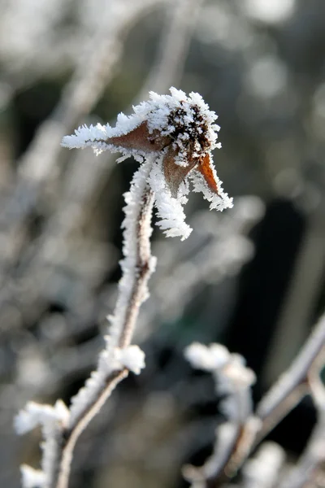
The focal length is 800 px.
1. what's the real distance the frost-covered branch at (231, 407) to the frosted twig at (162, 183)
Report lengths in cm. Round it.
8 cm
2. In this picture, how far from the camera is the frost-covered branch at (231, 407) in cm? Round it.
20 cm
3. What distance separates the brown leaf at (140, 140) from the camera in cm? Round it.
13 cm
